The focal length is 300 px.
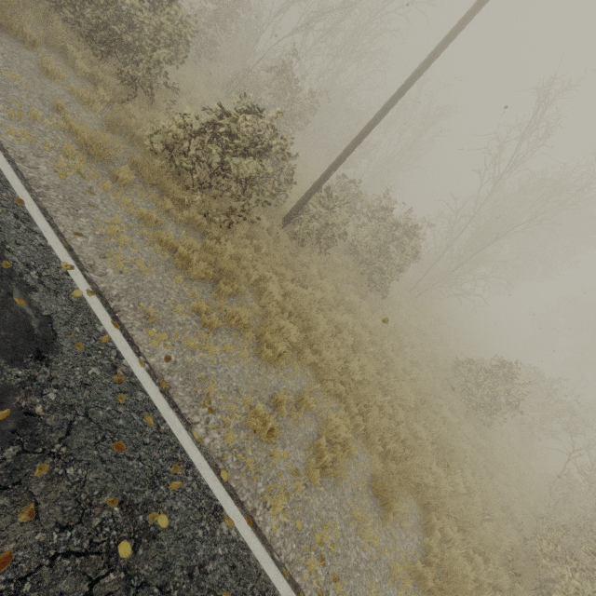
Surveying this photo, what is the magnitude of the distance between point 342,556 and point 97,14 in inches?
565

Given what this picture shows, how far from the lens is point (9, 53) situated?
6926 mm

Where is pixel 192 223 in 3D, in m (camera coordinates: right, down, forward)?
(-2.70, -1.89, 7.60)

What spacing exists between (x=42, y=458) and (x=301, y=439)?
12.9ft

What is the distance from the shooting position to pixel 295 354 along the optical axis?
7316mm

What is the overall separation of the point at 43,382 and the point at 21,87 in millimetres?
7102

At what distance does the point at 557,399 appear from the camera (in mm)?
15711

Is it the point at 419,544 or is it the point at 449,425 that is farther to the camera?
the point at 449,425

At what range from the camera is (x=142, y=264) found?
564 centimetres

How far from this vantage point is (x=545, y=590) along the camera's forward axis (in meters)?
7.10

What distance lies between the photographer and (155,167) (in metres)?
7.17

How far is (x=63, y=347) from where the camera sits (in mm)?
3750

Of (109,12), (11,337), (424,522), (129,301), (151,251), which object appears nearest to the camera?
(11,337)

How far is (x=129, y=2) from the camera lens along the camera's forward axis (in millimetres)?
8188

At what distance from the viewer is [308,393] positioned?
668cm

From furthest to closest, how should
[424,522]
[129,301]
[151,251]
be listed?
[424,522]
[151,251]
[129,301]

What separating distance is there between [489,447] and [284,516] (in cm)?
1116

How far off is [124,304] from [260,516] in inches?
152

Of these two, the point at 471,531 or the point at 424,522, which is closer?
the point at 424,522

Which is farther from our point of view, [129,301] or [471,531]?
[471,531]

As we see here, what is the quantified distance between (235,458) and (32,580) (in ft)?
7.99

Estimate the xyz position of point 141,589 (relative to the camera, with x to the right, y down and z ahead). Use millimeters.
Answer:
(-1522, 2832, 2891)

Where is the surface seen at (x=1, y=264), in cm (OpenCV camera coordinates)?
(-383, -44, 385)
